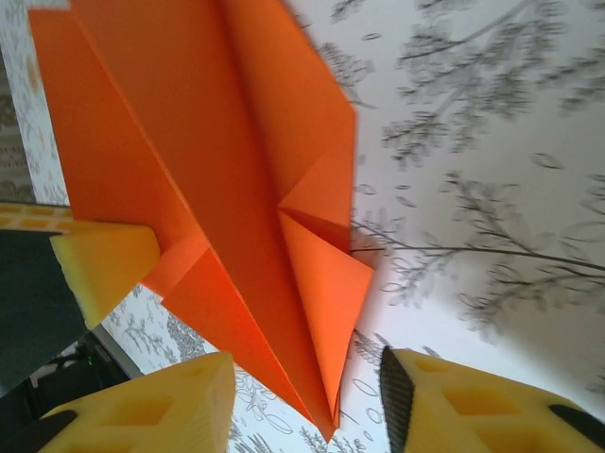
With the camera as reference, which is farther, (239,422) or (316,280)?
(239,422)

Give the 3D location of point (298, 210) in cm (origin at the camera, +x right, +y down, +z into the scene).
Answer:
(-0.3, -0.6, 13.8)

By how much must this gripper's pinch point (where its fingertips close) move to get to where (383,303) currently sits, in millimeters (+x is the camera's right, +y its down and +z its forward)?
(25, -9, 32)

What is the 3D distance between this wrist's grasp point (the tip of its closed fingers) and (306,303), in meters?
0.05

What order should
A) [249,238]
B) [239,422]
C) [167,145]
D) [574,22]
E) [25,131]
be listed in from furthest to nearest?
[25,131]
[239,422]
[249,238]
[167,145]
[574,22]

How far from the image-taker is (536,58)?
0.262ft

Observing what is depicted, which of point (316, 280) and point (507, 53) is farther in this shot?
point (316, 280)

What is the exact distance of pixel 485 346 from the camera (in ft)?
0.34

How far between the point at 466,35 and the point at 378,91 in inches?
1.08

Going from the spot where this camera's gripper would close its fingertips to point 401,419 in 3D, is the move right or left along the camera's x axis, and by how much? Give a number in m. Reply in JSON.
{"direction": "right", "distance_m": 0.019}

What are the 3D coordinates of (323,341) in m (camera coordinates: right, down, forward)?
(0.007, 0.044, 0.140)

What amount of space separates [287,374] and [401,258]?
0.201 feet

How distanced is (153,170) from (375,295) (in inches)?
3.84

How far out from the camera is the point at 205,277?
15.8 cm

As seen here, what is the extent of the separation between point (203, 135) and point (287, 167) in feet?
0.12

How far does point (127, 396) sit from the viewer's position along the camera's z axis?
68 millimetres

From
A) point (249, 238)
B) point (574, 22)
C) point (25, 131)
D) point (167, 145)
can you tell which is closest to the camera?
point (574, 22)

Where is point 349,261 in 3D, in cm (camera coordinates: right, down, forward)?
(1.5, 1.2, 12.6)

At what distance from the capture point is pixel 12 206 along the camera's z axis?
0.14m

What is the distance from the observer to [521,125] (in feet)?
0.28

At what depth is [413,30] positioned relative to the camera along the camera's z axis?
0.10m

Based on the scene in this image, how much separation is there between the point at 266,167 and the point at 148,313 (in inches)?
8.40

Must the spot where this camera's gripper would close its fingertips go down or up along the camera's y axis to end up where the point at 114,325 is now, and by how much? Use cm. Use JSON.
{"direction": "down", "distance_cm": 6.8}

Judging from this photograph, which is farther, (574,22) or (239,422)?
(239,422)

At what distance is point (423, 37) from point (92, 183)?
0.410 ft

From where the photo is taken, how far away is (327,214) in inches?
5.17

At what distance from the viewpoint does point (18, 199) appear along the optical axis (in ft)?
1.94
